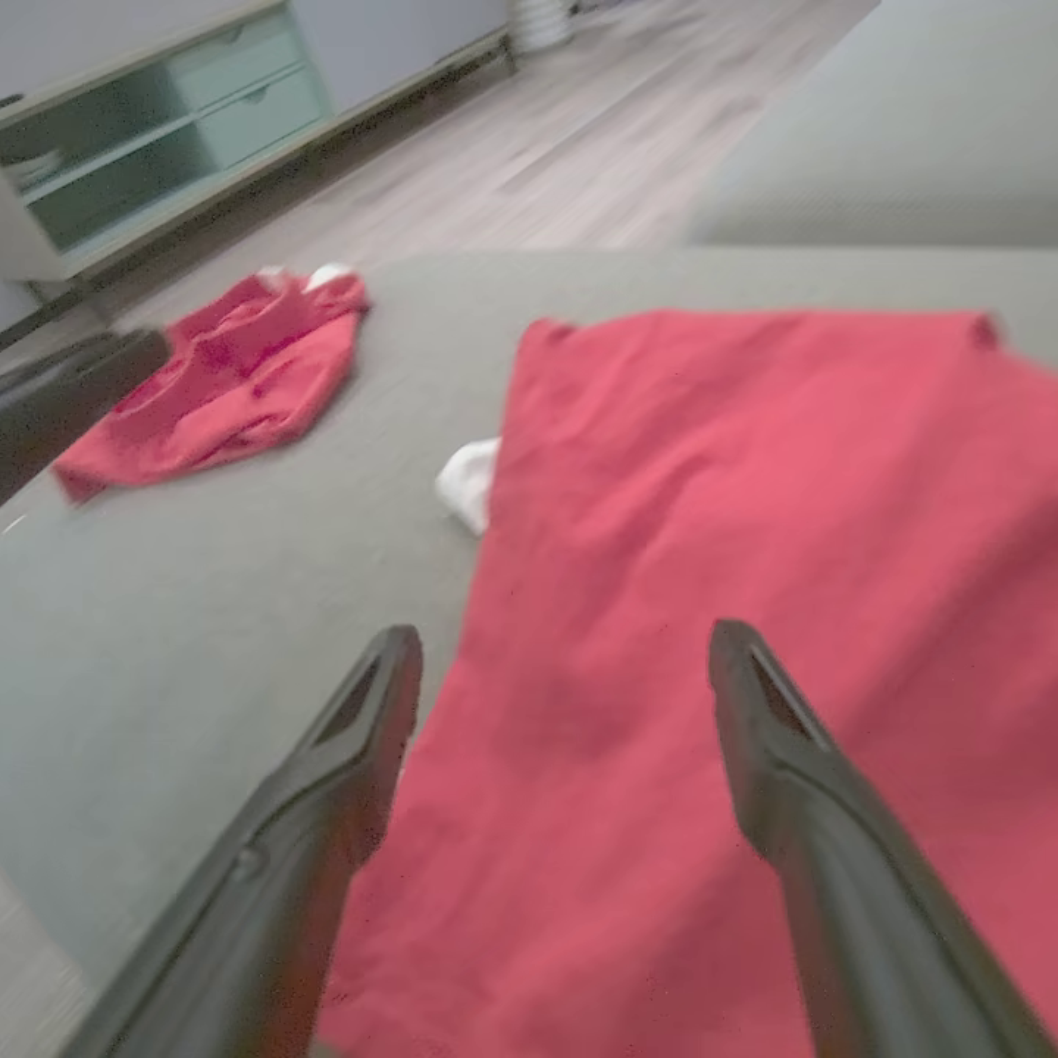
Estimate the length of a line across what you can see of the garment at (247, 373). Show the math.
Physical size ≈ 22.8 cm
Opposite edges: (65, 490), (367, 297)
Size in the image = √((367 − 65)² + (490 − 297)²) = 358 px
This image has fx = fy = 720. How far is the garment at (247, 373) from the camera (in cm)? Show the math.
Distance = focal length × physical size ÷ size in the image = 720 × 22.8 ÷ 358 = 45.9 cm
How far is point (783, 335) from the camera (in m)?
0.234
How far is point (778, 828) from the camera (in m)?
0.081
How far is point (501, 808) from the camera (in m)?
0.216
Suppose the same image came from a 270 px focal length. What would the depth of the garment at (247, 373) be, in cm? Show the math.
Distance = focal length × physical size ÷ size in the image = 270 × 22.8 ÷ 358 = 17.2 cm
